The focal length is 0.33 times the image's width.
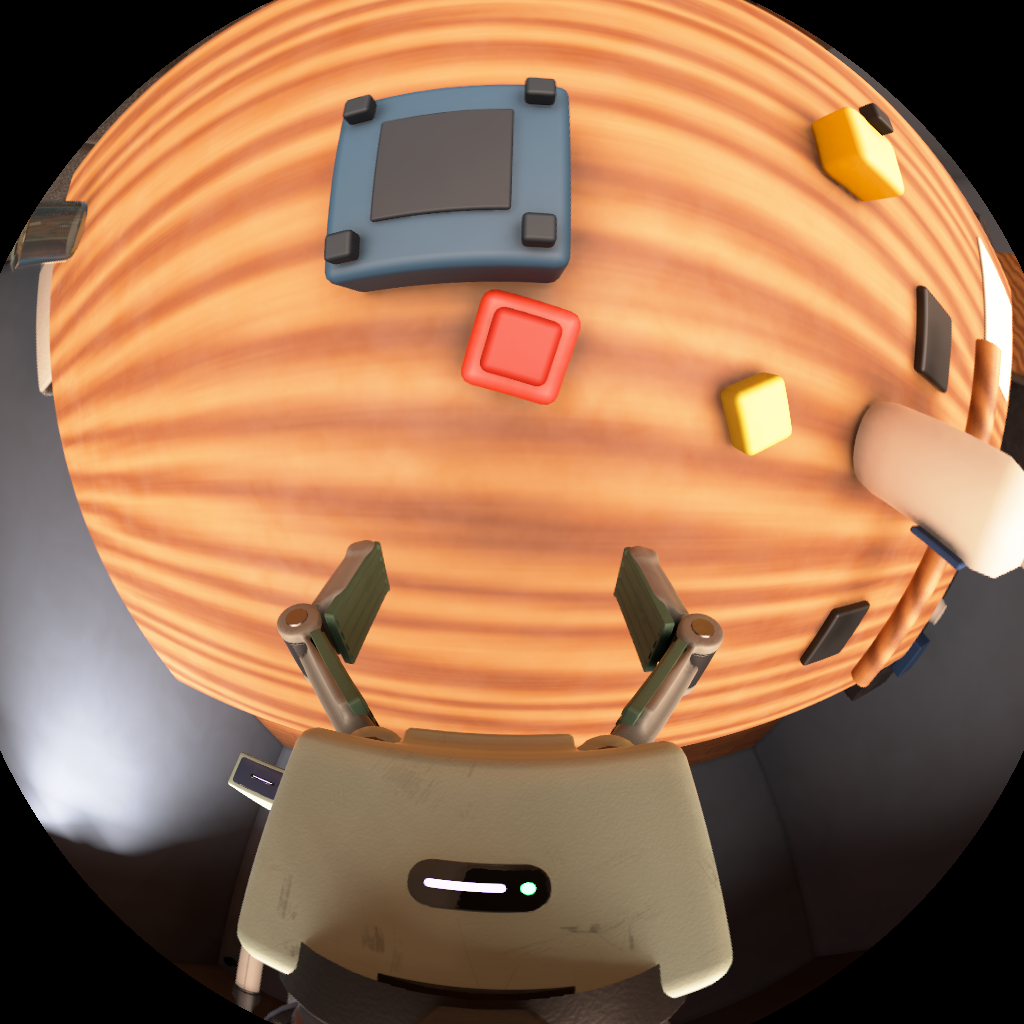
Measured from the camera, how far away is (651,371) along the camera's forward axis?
0.154 meters

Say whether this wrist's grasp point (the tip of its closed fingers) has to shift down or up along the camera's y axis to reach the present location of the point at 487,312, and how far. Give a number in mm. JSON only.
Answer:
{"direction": "up", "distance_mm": 104}

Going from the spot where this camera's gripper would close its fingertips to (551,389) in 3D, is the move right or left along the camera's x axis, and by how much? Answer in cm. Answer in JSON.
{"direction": "right", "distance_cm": 2.1}

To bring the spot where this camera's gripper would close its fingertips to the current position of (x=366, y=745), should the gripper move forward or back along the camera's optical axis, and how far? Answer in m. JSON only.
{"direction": "back", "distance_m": 0.090}

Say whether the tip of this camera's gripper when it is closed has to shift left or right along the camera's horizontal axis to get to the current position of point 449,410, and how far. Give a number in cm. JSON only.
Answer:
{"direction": "left", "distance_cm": 2.7}

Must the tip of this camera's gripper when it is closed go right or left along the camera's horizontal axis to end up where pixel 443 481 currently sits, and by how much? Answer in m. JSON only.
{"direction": "left", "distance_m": 0.033}

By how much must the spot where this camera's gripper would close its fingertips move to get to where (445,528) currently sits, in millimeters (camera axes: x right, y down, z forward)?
(-35, -13, 62)

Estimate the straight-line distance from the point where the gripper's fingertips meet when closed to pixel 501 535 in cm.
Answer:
6.5

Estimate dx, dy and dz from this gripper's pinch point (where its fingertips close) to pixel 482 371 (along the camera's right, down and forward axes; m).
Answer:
(-0.008, -0.081, -0.002)

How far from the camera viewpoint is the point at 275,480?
182 mm

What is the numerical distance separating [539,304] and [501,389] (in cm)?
4.0

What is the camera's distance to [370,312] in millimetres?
141

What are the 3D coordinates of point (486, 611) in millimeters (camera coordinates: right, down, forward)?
(-18, 68, 227)

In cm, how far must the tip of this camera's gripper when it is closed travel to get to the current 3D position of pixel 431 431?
8.3

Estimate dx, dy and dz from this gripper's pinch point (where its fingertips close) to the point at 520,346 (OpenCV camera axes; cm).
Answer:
(0.8, -8.6, -1.4)

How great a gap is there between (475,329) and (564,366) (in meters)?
0.040

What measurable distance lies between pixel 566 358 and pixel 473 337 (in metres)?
0.040

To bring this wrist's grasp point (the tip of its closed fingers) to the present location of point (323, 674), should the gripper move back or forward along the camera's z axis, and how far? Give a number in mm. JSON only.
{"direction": "back", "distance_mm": 64}

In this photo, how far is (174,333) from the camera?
0.129 metres

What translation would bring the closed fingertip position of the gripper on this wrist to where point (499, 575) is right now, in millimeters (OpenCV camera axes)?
(-4, 17, 78)
